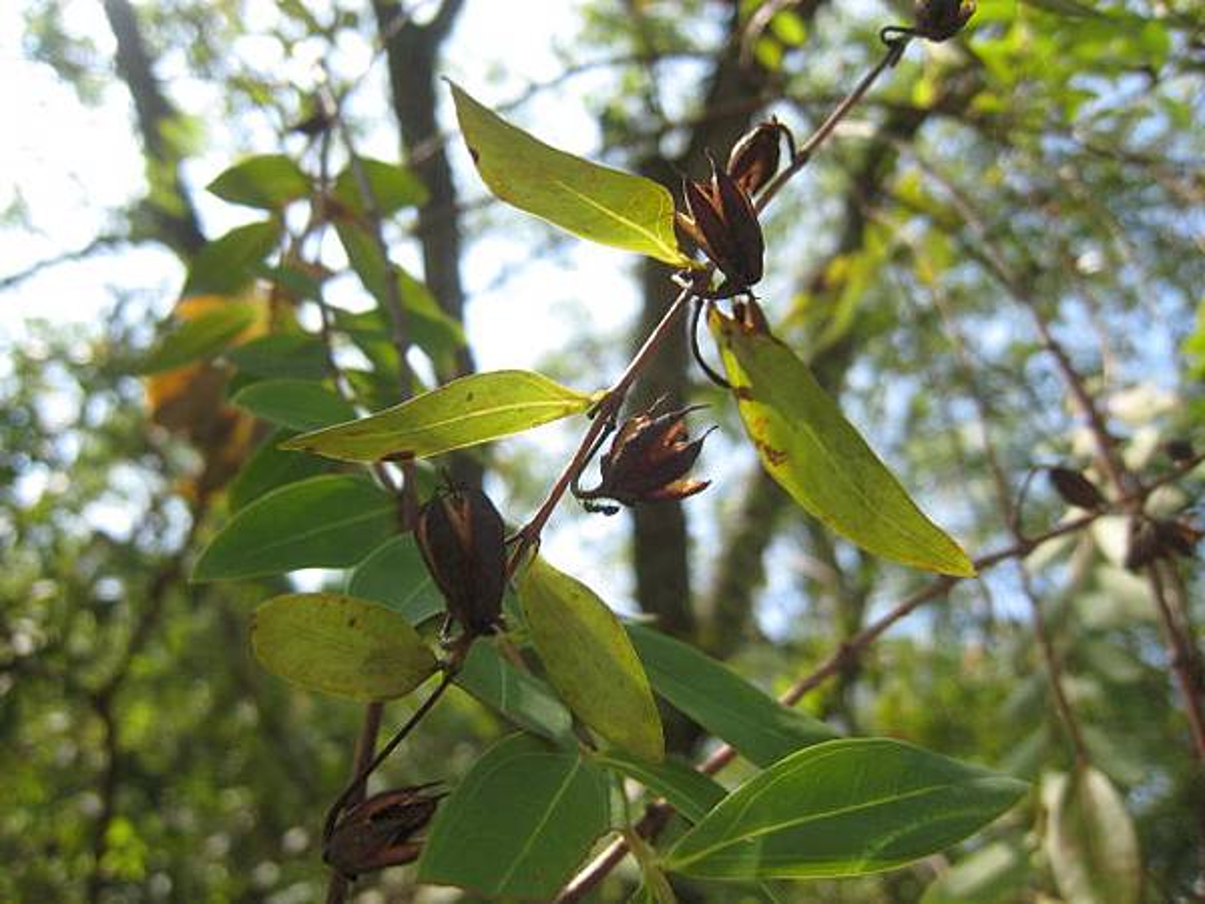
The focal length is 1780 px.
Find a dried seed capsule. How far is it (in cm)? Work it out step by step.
Position in the image: (464, 555)
Edges: (448, 489), (485, 633)
Apparent size = sqrt((485 - 448)^2 + (633 - 489)^2) = 149 px
True size ≈ 1.4 cm
Depth = focal length * true size / apparent size = 1780 * 1.4 / 149 = 16.7 cm
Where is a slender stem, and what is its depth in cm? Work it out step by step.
Position in the image: (683, 300)
Edges: (511, 569), (904, 35)
Apparent size = sqrt((904 - 511)^2 + (569 - 35)^2) = 663 px
True size ≈ 6.8 cm
Depth = focal length * true size / apparent size = 1780 * 6.8 / 663 = 18.3 cm
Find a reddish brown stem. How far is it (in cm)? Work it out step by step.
Position in the image: (601, 422)
Edges: (511, 571), (693, 280)
Apparent size = sqrt((693 - 511)^2 + (571 - 280)^2) = 343 px
True size ≈ 3.5 cm
Depth = focal length * true size / apparent size = 1780 * 3.5 / 343 = 18.2 cm
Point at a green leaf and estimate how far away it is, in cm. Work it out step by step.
Position in the image: (842, 812)
Edges: (669, 852), (1023, 784)
Apparent size = sqrt((1023 - 669)^2 + (852 - 784)^2) = 360 px
True size ≈ 3.8 cm
Depth = focal length * true size / apparent size = 1780 * 3.8 / 360 = 18.8 cm
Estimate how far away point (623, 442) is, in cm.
18.4
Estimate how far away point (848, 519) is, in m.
0.182
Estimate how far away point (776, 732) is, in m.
0.215
